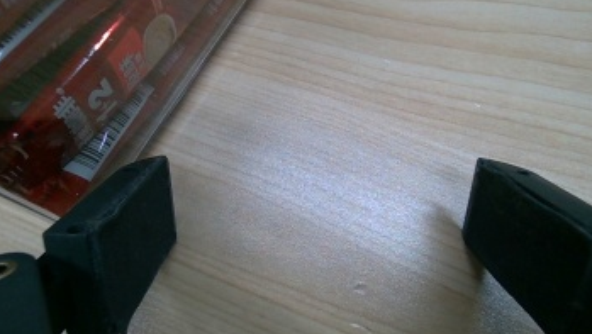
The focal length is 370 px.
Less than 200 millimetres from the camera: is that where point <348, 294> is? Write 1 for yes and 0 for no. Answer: 1
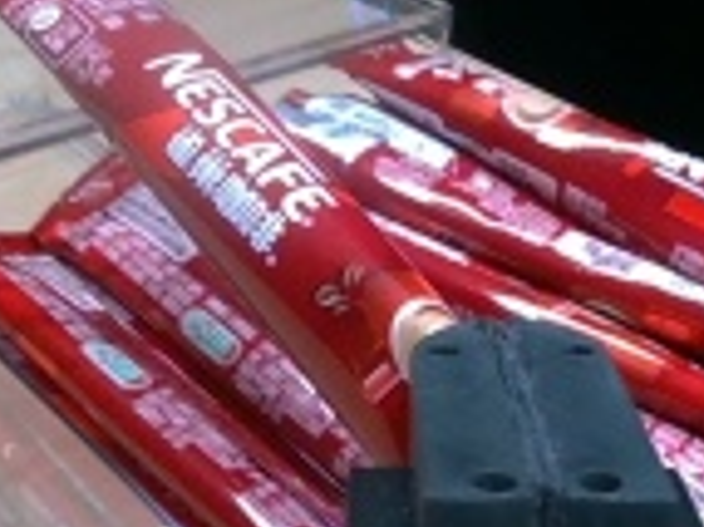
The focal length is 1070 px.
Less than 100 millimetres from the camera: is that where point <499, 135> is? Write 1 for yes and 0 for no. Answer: 0
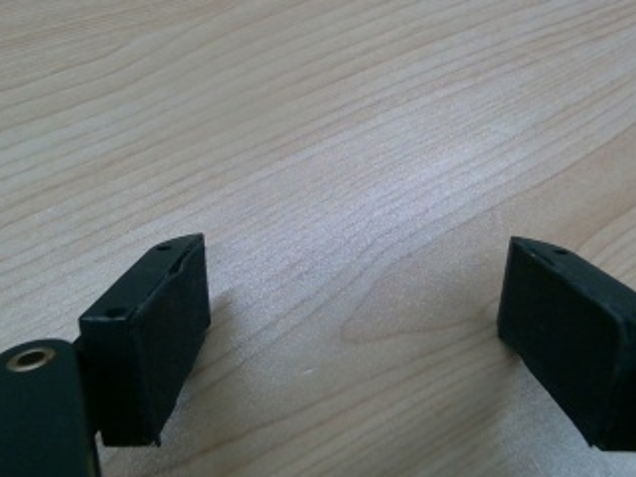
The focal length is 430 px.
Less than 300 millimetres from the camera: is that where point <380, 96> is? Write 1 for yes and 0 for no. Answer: 1
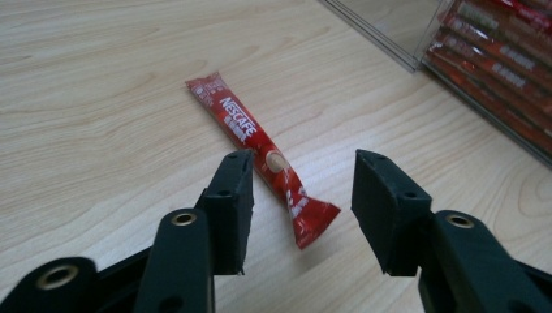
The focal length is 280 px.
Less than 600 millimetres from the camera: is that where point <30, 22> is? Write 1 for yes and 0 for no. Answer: 1
